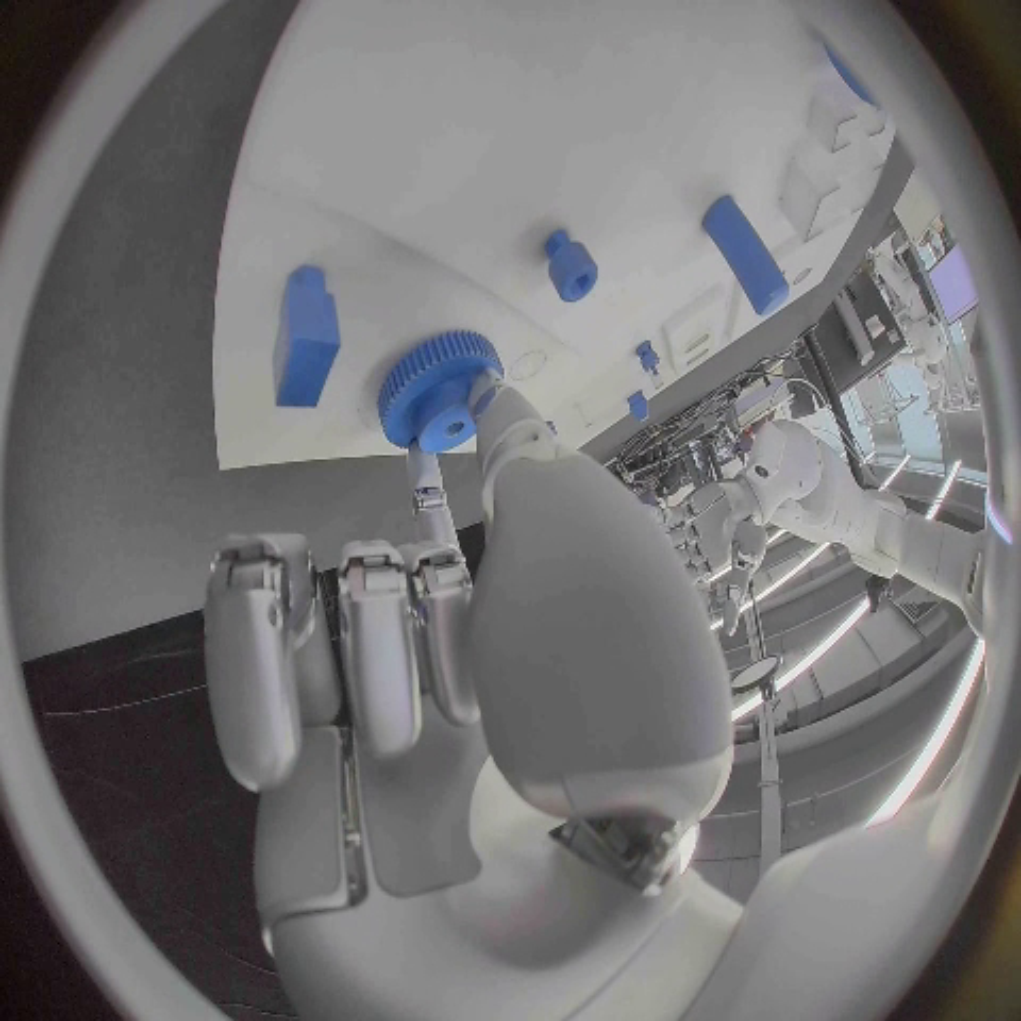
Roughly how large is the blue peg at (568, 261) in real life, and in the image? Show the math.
Actual span: about 1.8 cm
Endpoints: (553, 232), (585, 294)
Apparent span = sqrt((585 - 553)^2 + (294 - 232)^2) = 70 px
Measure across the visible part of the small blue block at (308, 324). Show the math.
Actual span: about 3.2 cm
Endpoints: (308, 264), (308, 407)
Apparent span = 407 - 264 = 143 px
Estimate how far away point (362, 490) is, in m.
0.211
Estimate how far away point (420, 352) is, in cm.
10.6
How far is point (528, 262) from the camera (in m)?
0.075
